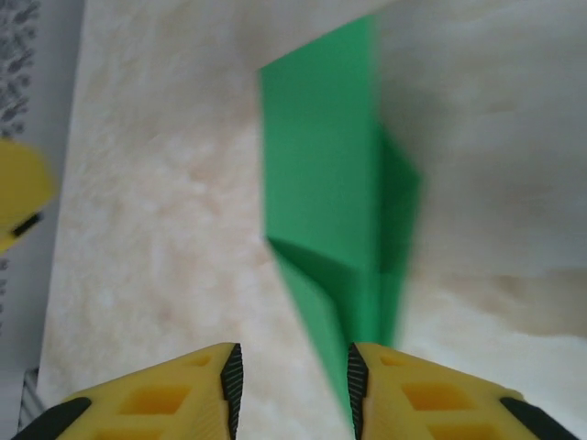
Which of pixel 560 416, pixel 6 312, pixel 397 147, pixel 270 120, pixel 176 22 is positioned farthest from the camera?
pixel 6 312

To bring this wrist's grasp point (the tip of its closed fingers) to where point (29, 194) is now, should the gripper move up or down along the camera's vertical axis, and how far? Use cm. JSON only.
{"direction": "up", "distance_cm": 4.3}

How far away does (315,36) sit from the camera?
204 mm

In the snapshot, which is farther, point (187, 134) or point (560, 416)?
point (187, 134)

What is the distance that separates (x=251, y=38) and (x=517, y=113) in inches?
6.77

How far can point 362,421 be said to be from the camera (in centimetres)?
7.7

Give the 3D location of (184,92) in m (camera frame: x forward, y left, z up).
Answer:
(0.286, 0.087, 0.105)

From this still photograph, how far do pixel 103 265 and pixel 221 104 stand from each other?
0.22 meters

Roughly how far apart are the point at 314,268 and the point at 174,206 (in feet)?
0.48

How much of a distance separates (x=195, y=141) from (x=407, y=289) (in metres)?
0.19

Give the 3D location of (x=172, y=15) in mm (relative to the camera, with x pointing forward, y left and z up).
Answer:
(306, 103, 179)

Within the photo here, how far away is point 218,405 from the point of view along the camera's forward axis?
7.1 cm

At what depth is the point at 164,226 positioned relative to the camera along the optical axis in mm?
293

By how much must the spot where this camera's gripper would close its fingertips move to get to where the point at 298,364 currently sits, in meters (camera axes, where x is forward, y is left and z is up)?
(0.104, -0.002, -0.042)

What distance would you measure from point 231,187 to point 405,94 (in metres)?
0.12

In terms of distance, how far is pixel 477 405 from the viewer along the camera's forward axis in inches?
2.40

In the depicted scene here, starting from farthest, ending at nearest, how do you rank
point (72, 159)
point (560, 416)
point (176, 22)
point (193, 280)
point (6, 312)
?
point (6, 312) → point (72, 159) → point (176, 22) → point (193, 280) → point (560, 416)

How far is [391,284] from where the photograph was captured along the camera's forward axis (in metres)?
0.17

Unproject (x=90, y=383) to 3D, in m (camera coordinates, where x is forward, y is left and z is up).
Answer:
(0.369, 0.210, -0.165)

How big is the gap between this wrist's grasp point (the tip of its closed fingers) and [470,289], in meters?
0.09

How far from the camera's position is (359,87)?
0.14 metres

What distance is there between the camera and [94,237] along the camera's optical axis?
382 millimetres

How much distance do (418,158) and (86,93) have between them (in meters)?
0.42

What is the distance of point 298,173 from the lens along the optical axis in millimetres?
185

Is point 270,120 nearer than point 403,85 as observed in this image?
No

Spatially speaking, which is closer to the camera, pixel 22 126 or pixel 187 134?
pixel 187 134

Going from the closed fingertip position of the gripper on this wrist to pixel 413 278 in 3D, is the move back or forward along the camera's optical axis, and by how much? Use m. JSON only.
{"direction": "forward", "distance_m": 0.066}
